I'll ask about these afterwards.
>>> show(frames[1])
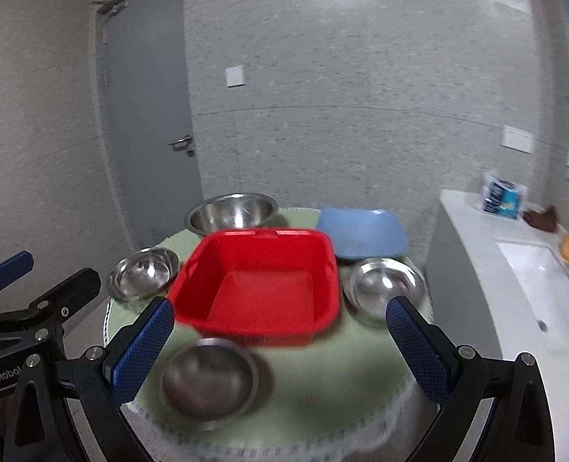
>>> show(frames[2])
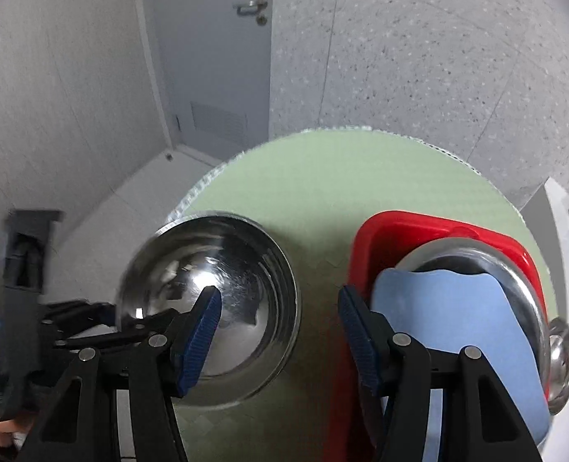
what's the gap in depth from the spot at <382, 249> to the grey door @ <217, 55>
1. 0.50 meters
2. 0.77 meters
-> 2. 0.77 meters
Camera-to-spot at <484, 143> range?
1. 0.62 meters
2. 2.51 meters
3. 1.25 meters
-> 1. 0.62 meters
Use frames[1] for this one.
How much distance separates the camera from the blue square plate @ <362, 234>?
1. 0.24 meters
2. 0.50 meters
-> 2. 0.50 meters
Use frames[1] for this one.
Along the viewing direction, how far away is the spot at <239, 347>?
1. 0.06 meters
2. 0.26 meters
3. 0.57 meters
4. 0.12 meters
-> 2. 0.26 meters
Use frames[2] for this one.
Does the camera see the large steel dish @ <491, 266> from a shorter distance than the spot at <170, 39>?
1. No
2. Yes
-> 2. Yes
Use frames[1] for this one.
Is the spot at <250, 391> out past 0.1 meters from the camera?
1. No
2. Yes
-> 2. Yes
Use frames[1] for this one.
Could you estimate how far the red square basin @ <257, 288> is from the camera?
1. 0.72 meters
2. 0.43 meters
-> 2. 0.43 meters
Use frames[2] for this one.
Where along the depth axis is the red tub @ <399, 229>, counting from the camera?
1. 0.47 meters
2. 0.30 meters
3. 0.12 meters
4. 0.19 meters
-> 4. 0.19 meters
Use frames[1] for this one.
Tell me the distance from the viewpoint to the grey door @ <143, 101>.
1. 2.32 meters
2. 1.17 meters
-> 2. 1.17 meters
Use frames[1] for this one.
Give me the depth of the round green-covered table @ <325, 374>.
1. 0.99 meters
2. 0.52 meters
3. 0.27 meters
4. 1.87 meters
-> 3. 0.27 meters
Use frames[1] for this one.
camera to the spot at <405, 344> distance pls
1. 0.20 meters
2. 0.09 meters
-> 2. 0.09 meters
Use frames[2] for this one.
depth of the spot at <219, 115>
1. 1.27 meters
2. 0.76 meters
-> 1. 1.27 meters
